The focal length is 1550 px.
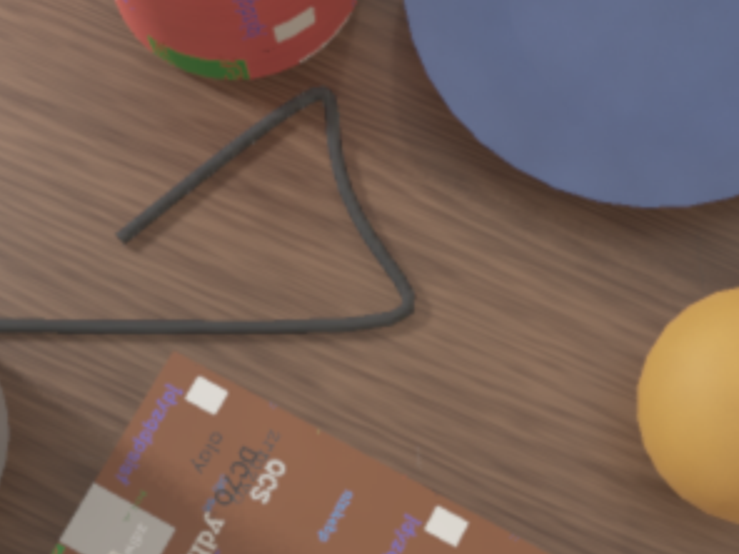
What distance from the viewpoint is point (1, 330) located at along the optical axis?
1.602 ft

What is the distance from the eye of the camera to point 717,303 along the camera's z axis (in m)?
0.43

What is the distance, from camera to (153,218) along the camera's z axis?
0.50 meters

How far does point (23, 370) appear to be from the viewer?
488mm

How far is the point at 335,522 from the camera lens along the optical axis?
1.481 feet

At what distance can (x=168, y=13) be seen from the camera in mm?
466

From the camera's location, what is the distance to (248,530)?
452 millimetres
